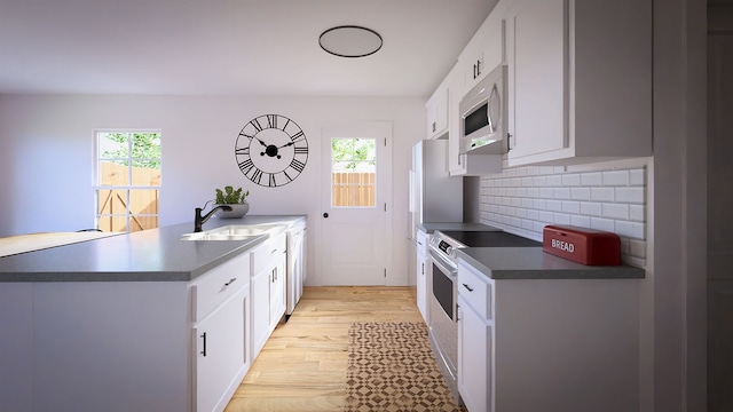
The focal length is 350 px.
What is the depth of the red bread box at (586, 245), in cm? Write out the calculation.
Opposite edges: (542, 240), (621, 252)
Physical size ≈ 32.8 cm
Size in pixels = √((621 − 542)² + (252 − 240)²) = 80 px
Depth = focal length × physical size / size in pixels = 350 × 32.8 / 80 = 143.5 cm
